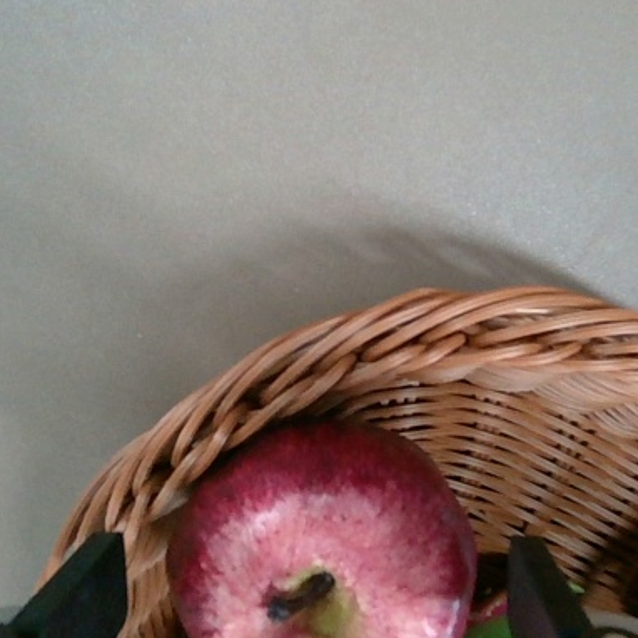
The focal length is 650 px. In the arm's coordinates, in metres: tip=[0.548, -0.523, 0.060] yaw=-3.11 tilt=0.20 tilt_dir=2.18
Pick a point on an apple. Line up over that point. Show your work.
Apple: at (321, 555)
Where the gripper would land: (317, 572)
Gap right in the image ≈ 0.001 m
Gap up in the image ≈ 0.017 m
Image right, in the arm's axes = (cos(yaw), sin(yaw)) = (cos(-3.11), sin(-3.11)) = (-1.000, -0.032)
Image up, in the arm's axes = (-sin(yaw), cos(yaw)) = (0.032, -1.000)
Move = gap right * image right + gap up * image up = 0.001 * (-1.000, -0.032) + 0.017 * (0.032, -1.000) = (0.000, -0.017) m
New position = tip + move = (0.548, -0.523) + (0.000, -0.017) = (0.548, -0.540) m
Length of the move = sqrt(0.000^2 + (-0.017)^2) = 0.017 m
Lined up before moving (within 0.02 m)? 0.017 < 0.02, so yes
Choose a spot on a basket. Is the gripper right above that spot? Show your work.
Basket: at (562, 405)
Where the gripper would land: (317, 572)
Gap right in the image ≈ 0.084 m
Gap up in the image ≈ 0.020 m
Image right, in the arm's axes = (cos(yaw), sin(yaw)) = (cos(-3.11), sin(-3.11)) = (-1.000, -0.032)
Image up, in the arm's axes = (-sin(yaw), cos(yaw)) = (0.032, -1.000)
Move = gap right * image right + gap up * image up = 0.084 * (-1.000, -0.032) + 0.020 * (0.032, -1.000) = (-0.083, -0.023) m
New position = tip + move = (0.548, -0.523) + (-0.083, -0.023) = (0.465, -0.546) m
Length of the move = sqrt((-0.083)^2 + (-0.023)^2) = 0.086 m
Lined up (within 0.02 m)? 0.086 >= 0.02, so no
